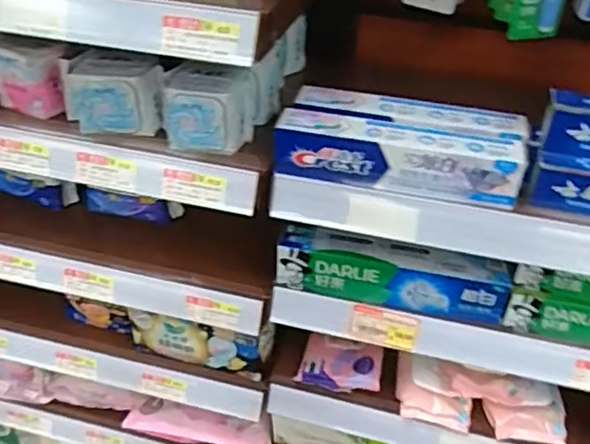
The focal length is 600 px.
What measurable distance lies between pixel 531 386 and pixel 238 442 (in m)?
0.42

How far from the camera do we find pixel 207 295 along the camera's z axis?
2.263 ft

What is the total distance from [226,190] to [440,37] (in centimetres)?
33.0

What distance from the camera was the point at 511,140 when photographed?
538 millimetres

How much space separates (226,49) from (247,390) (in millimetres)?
480

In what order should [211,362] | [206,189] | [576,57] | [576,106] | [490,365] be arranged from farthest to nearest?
1. [211,362]
2. [576,57]
3. [490,365]
4. [206,189]
5. [576,106]

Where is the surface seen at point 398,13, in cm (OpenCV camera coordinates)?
(11.7, -23.4, 68.2)

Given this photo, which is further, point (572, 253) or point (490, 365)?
point (490, 365)

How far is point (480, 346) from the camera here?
0.63m

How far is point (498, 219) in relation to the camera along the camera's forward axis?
53.4 cm

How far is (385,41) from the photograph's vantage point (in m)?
0.71

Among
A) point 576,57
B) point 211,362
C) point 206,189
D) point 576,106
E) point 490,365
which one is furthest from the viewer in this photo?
point 211,362

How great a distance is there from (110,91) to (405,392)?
47.6 cm

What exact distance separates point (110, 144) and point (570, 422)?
1.933 ft

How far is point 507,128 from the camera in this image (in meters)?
0.55

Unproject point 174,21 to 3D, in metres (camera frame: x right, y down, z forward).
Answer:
(-0.096, -0.160, 0.481)

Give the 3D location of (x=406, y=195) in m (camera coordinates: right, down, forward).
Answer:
(0.100, -0.024, 0.543)

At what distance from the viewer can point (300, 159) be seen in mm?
550

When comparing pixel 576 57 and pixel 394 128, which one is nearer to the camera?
pixel 394 128

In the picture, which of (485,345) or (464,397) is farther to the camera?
(464,397)

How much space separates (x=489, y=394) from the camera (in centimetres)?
70.1

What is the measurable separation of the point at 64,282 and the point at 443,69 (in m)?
0.53

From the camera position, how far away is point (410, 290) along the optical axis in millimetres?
624
